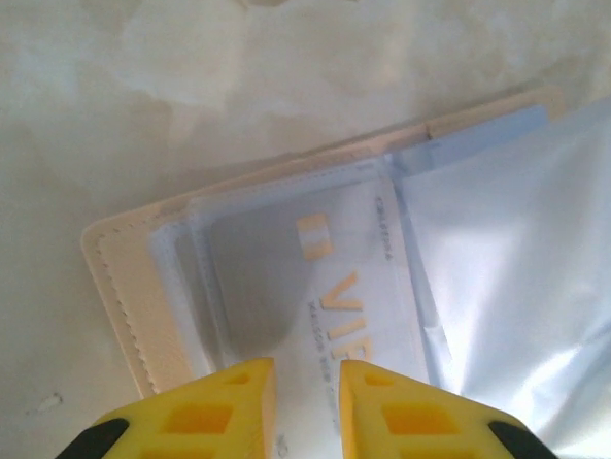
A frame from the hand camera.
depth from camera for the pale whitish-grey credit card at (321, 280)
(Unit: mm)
109
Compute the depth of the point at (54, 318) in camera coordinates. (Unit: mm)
93
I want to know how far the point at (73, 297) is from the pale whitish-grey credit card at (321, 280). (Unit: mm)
61
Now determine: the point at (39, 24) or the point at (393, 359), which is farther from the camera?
point at (393, 359)
